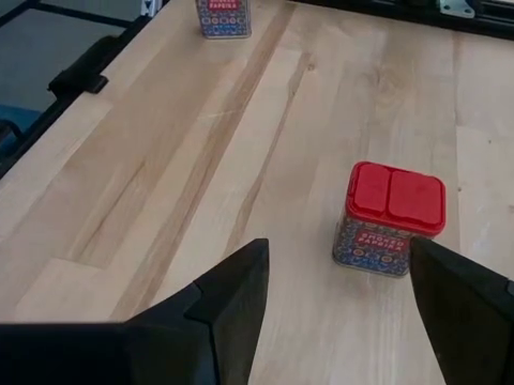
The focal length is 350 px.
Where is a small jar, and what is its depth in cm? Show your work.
Position in the image: (394, 208)
Opposite edges: (343, 210), (439, 232)
Span in the image = sqrt((439 - 343)**2 + (232 - 210)**2) = 98 px
True span ~ 6.2 cm
Distance from the camera = focal length * true span / span in the image = 350 * 6.2 / 98 = 22.1 cm
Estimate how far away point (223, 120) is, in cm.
37.6
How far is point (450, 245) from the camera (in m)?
0.303
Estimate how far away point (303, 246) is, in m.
0.294
